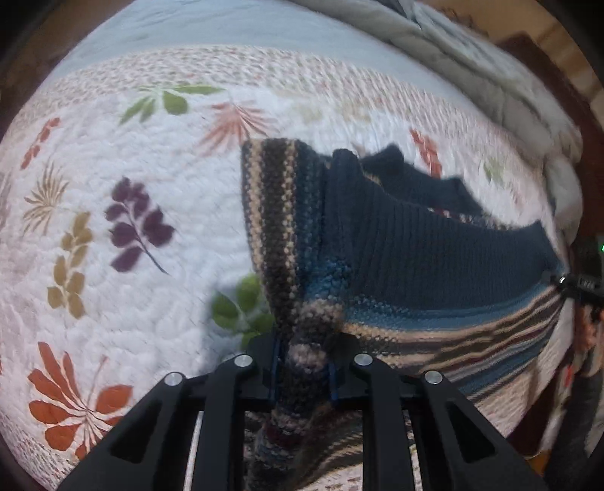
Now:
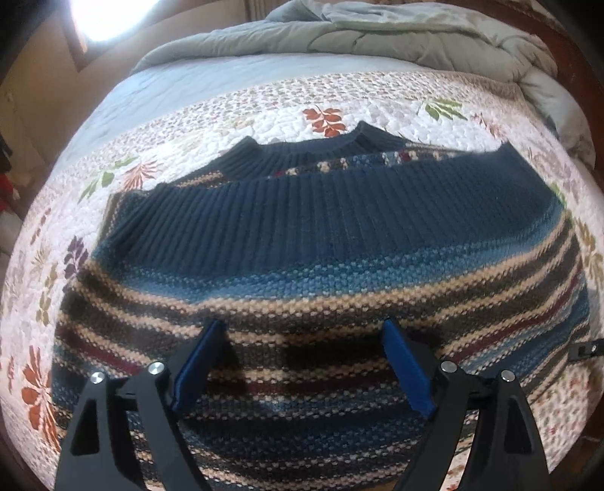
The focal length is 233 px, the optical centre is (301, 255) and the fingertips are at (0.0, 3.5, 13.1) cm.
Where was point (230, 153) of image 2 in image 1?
[381, 160]
